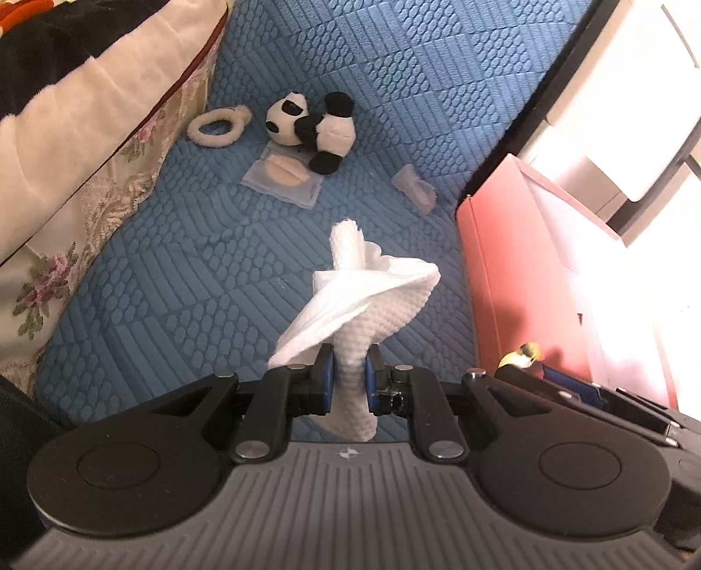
Prompt: Depth check: which is nearer the camera, the spot at pixel (466, 74) or the blue quilted seat located at (175, 272)?
1. the spot at pixel (466, 74)
2. the blue quilted seat located at (175, 272)
Response: 2. the blue quilted seat located at (175, 272)

Prompt: Along the viewing direction, how far away is the white textured cloth located at (368, 298)?
1. 0.087 metres
2. 0.054 metres
3. 0.138 metres
4. 0.034 metres
Response: 3. 0.138 metres

Prompt: Quick check: how far is the panda plush located at (313, 127) from the blue quilted seat located at (175, 272)?
1. 0.218 metres
2. 0.459 metres
Response: 1. 0.218 metres

Prompt: How far from the camera would you say the panda plush located at (313, 127) is?
1. 1.428 metres
2. 2.915 metres
3. 0.700 metres
4. 0.343 metres
Response: 4. 0.343 metres

Prompt: In this photo, does the puff located at (285, 176) lie less than 0.66 metres from the point the shot was taken from?
1. No
2. Yes
Response: 2. Yes

